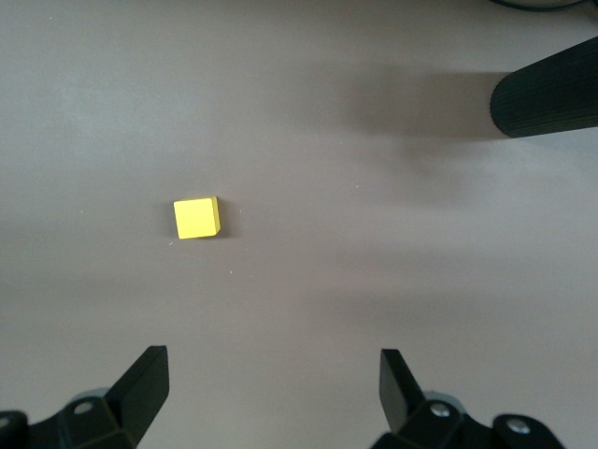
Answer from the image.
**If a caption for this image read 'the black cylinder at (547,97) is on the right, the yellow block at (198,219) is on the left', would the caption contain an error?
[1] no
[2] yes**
1

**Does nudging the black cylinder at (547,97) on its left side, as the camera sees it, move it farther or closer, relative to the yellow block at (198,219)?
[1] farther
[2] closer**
1

